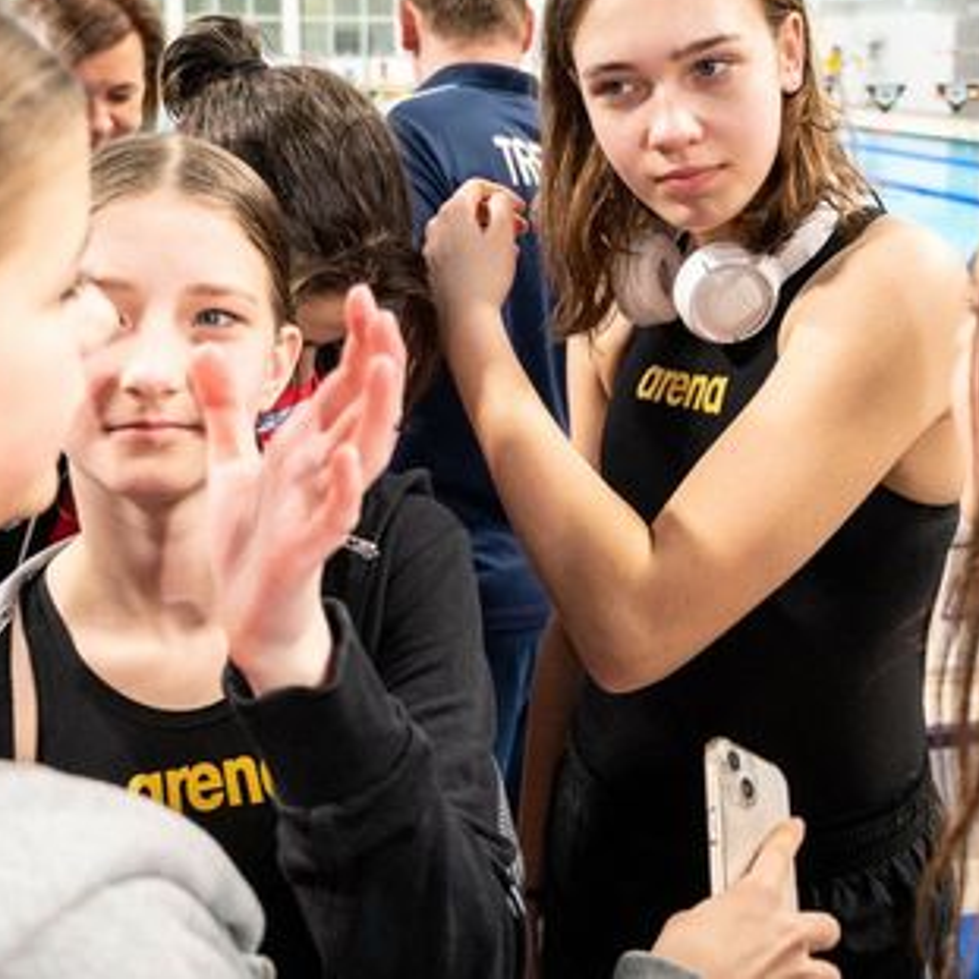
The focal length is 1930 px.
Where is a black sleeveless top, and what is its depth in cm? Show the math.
Pixel: (782, 646)
Endpoints: (713, 344), (813, 873)
Apparent size = √((813 − 713)² + (873 − 344)²) = 538 px
True size ≈ 37.6 cm
Distance from the camera = focal length × true size ÷ apparent size = 1930 × 37.6 ÷ 538 = 134.9 cm
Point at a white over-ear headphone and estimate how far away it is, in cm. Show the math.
Pixel: (713, 281)
Endpoints: (618, 300), (835, 228)
Apparent size = √((835 − 618)² + (300 − 228)²) = 229 px
True size ≈ 15.9 cm
Distance from the camera = focal length × true size ÷ apparent size = 1930 × 15.9 ÷ 229 = 134.0 cm
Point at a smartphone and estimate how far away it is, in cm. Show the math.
Pixel: (741, 810)
Endpoints: (741, 747), (741, 873)
Apparent size = 873 − 747 = 126 px
True size ≈ 8.0 cm
Distance from the camera = focal length × true size ÷ apparent size = 1930 × 8.0 ÷ 126 = 122.5 cm
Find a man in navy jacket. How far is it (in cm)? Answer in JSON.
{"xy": [439, 162], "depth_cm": 216.7}
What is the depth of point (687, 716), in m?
1.362
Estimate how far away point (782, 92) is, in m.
1.417
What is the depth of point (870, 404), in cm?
125.6
